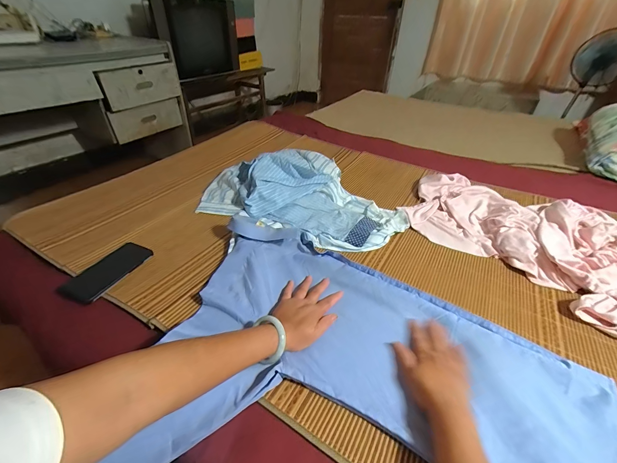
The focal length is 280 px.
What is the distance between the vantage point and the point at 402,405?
0.405m

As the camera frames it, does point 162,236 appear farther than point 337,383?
Yes

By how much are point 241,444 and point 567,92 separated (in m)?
2.811

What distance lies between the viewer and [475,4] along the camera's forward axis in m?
1.889

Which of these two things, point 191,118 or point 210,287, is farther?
point 191,118

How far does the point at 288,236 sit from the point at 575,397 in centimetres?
56.7

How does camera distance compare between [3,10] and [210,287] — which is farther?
[3,10]

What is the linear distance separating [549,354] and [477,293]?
0.162 metres

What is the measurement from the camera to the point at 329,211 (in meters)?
0.782

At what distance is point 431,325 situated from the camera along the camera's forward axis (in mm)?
515

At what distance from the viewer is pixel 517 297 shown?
60.6 cm

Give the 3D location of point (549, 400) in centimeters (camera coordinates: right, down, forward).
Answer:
(36.7, 25.7, 41.9)

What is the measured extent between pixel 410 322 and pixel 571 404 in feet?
0.813

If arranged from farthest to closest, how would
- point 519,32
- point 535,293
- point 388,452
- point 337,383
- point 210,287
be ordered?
point 519,32 → point 535,293 → point 210,287 → point 337,383 → point 388,452

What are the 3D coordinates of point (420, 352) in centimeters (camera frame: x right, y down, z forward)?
(18.8, 20.3, 46.1)

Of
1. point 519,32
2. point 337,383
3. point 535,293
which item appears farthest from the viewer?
point 519,32

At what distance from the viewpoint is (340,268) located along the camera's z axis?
2.011 feet

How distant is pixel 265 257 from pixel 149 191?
489mm

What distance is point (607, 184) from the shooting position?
997 millimetres

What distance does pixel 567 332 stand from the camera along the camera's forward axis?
1.759ft

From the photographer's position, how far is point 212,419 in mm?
382

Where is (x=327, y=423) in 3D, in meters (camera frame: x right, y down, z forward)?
(0.026, 0.270, 0.387)

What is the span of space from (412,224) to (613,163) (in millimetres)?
824
